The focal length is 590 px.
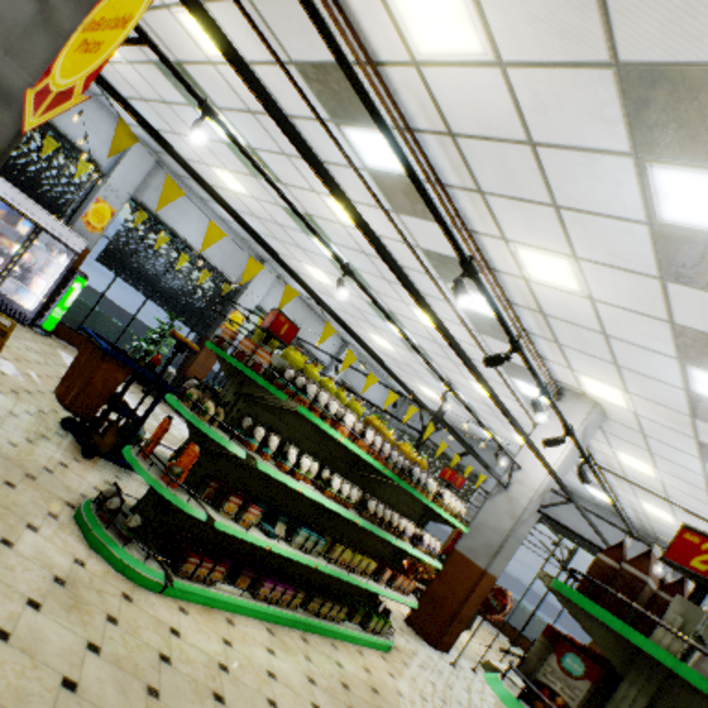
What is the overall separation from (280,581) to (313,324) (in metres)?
14.0

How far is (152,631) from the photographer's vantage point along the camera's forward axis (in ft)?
13.2

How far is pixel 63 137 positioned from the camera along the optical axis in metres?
12.1

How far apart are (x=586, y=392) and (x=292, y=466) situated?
22.6ft

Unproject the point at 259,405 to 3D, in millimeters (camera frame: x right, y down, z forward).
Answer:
(-922, 489, 5489)

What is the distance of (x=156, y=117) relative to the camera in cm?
1110

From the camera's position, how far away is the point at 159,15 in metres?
7.30

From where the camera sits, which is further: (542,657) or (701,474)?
(701,474)

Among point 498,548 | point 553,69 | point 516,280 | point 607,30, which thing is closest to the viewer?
point 607,30

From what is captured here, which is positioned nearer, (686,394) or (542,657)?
(542,657)

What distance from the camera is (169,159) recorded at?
13364 mm

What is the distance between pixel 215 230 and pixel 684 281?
4471mm

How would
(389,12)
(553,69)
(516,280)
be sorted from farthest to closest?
1. (516,280)
2. (389,12)
3. (553,69)

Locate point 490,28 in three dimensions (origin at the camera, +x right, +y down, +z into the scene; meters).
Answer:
(0.97, -2.41, 4.60)

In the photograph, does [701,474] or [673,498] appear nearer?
[701,474]

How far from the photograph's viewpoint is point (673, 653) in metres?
2.97

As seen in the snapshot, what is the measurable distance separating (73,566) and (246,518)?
1.57 meters

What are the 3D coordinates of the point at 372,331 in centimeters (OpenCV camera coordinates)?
(38, -62, 1689)

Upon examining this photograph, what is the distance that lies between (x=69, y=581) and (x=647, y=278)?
6.00 meters

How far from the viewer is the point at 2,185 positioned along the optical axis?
1062 cm

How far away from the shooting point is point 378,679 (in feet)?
21.6

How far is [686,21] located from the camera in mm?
3774

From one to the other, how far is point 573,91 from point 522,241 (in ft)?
8.63
